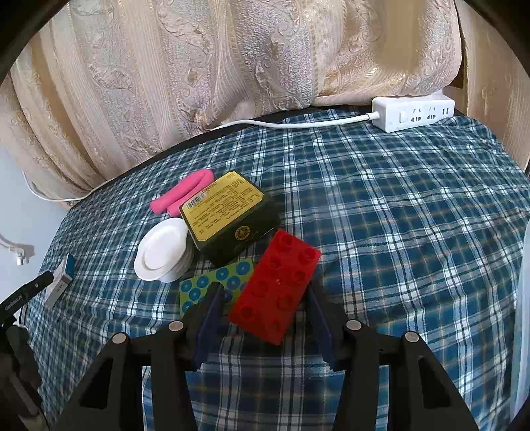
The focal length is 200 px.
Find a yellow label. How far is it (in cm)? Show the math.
Pixel: (231, 195)
Opposite edges: (189, 225), (249, 182)
Apparent size = sqrt((249 - 189)**2 + (225 - 182)**2) = 74 px
True size ~ 5.9 cm
Distance = focal length * true size / apparent size = 200 * 5.9 / 74 = 15.9 cm
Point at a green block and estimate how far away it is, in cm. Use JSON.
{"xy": [232, 276], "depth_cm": 13.3}
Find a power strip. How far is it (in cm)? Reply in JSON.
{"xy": [398, 112], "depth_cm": 19.1}
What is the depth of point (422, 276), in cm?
10.5
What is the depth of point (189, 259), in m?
0.164
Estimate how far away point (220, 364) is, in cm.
10.7
